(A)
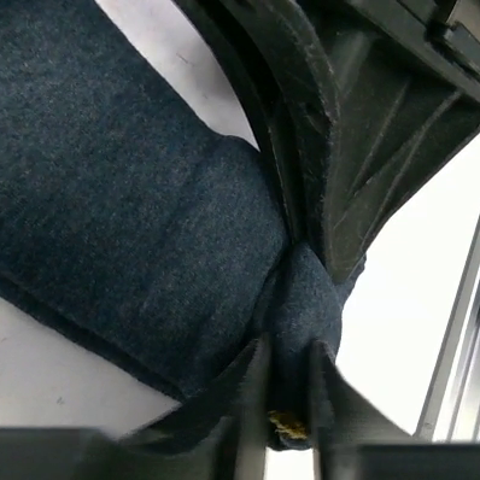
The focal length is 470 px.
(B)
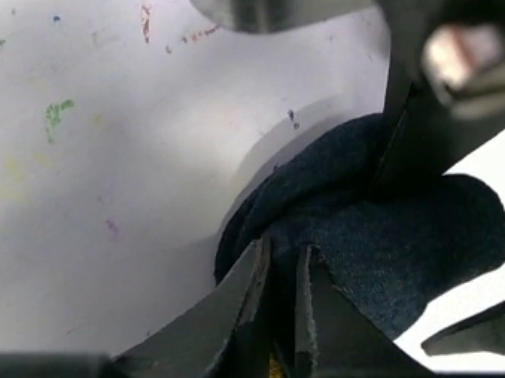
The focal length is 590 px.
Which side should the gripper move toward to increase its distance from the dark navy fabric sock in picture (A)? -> right
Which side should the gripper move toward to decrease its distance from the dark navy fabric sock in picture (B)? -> right
